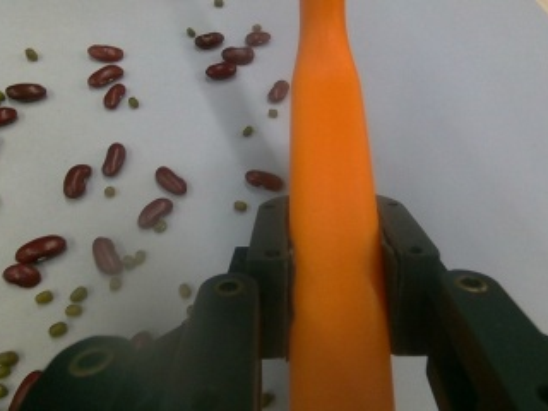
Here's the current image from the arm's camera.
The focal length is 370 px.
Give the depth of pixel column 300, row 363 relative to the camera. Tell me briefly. Somewhere near 76 millimetres.
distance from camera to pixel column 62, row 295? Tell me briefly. It's about 137 millimetres away.
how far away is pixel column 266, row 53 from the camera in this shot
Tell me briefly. Its depth is about 204 millimetres.
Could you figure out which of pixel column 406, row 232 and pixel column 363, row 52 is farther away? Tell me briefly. Pixel column 363, row 52 is further.
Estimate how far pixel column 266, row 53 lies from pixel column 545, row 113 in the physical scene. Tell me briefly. Straight line: 171 millimetres.
